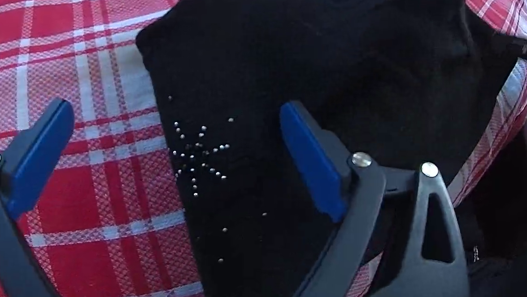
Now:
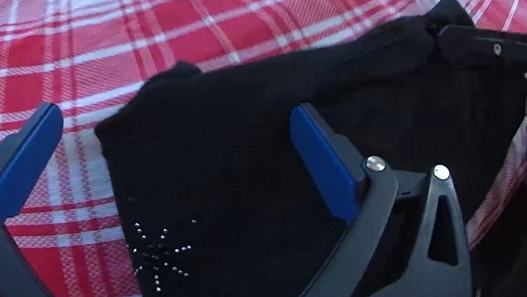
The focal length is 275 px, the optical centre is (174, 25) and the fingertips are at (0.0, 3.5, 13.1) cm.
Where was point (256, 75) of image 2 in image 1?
out of view
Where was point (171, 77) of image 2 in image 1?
out of view
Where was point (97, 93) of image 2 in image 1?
[128, 18]
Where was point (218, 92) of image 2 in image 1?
[251, 6]
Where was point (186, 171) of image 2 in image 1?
[222, 76]
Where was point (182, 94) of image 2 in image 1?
[219, 5]
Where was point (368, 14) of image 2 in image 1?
out of view
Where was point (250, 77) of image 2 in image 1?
out of view
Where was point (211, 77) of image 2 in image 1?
out of view
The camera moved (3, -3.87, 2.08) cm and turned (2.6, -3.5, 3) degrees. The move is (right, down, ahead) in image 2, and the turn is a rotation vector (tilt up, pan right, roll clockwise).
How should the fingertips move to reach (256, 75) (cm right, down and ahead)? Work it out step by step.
Same point in image 1: out of view, so can't triangulate
Depth: about 14.1 cm
Right of the camera: about 4.4 cm
Down from the camera: about 2.7 cm
Offset = (right, down, depth) - fingertips = (4.4, 2.7, 14.1) - (0.0, 3.5, 13.1) = (4.4, -0.8, 1.0) cm
Between the fingers? maybe
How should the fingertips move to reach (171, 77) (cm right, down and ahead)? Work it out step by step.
Same point in image 1: out of view, so can't triangulate
Depth: about 14.9 cm
Right of the camera = (x - centre x) * depth / focal length = (171 - 174) * 14.9 / 275 = -0.2 cm
Down from the camera = (y - centre y) * depth / focal length = (77 - 25) * 14.9 / 275 = 2.8 cm
Offset = (right, down, depth) - fingertips = (-0.2, 2.8, 14.9) - (0.0, 3.5, 13.1) = (-0.2, -0.7, 1.8) cm
Between the fingers? no
